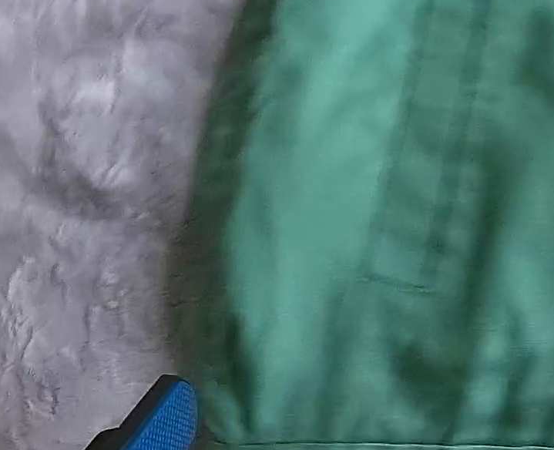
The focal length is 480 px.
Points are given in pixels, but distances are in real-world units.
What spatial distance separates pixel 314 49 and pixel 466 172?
0.255 feet

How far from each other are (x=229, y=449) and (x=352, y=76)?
0.15 metres

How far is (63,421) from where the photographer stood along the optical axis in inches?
7.97

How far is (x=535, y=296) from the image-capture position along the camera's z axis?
14.7 centimetres

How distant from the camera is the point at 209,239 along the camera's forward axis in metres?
0.19

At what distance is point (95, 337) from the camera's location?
0.664ft

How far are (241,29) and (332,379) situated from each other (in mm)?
160

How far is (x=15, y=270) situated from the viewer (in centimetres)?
22.4

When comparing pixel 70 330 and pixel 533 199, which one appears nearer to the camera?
pixel 533 199

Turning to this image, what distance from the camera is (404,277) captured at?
0.523ft

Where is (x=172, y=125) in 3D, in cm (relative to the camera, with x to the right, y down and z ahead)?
(-5.0, -4.5, 21.2)

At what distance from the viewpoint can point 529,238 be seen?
15.2cm

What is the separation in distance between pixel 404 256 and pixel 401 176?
32mm

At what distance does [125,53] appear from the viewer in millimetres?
232

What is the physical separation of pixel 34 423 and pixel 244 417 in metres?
0.13

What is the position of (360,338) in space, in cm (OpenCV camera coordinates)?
(2.7, 3.8, 15.3)

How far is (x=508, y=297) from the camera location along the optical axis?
0.489ft

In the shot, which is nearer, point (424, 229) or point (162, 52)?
point (424, 229)

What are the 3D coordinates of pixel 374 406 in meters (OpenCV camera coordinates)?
(0.031, 0.061, 0.148)

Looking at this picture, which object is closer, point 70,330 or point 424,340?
point 424,340

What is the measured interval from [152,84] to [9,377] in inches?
6.61
